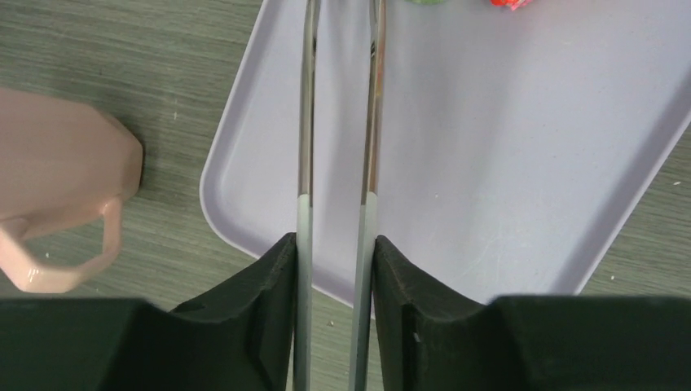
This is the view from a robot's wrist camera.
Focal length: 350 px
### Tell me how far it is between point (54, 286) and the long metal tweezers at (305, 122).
14.4 cm

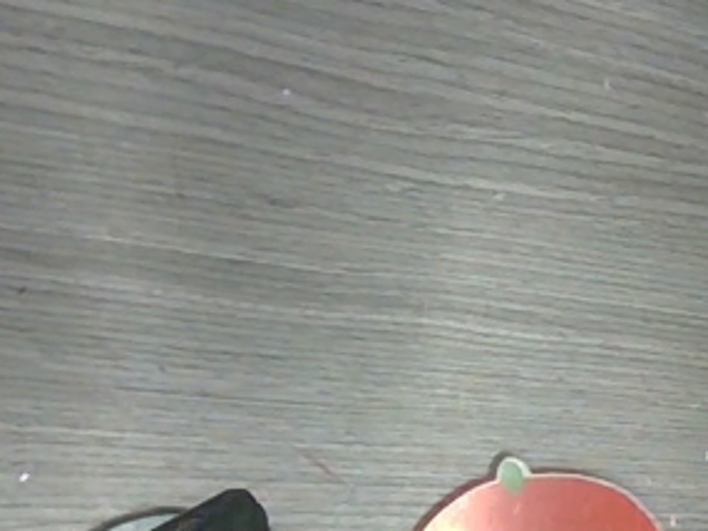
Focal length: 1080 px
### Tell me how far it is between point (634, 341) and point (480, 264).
5.3 cm

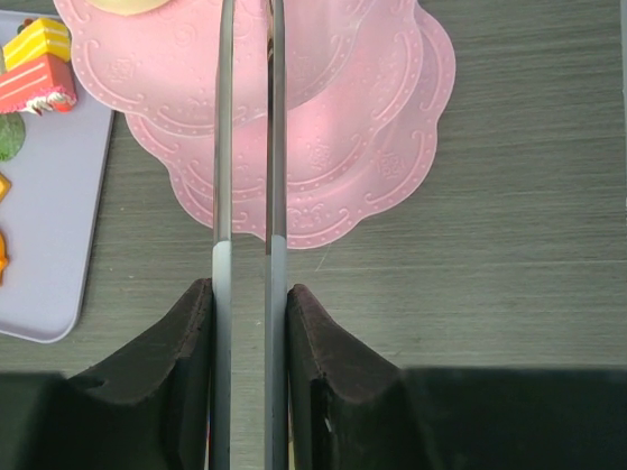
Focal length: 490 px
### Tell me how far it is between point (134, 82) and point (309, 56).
8.1 cm

